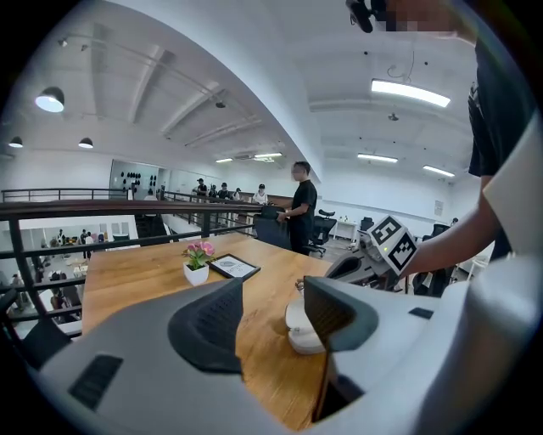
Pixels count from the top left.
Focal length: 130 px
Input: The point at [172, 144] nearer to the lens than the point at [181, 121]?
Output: no
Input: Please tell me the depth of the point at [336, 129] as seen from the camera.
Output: Maybe 3.00 metres.
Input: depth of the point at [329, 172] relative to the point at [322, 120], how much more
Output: Something like 1.81 metres.
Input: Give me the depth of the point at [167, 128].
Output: The depth is 3.41 metres.
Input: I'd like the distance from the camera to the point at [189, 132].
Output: Somewhere near 4.01 metres.
